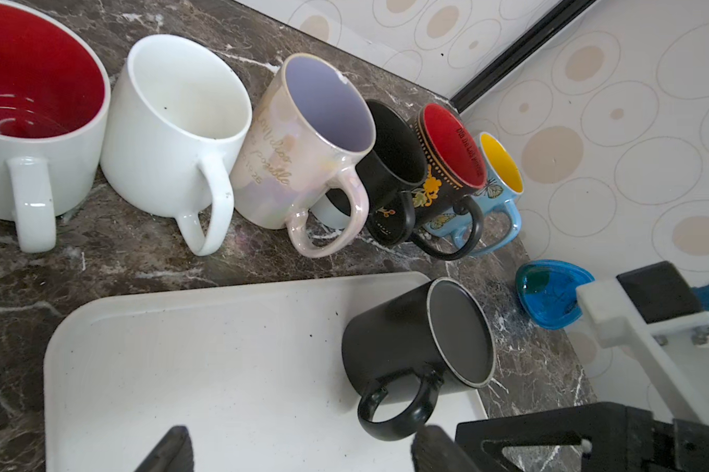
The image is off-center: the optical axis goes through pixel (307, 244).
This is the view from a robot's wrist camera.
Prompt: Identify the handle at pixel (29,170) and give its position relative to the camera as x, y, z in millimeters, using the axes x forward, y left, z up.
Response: (170, 134, 35)

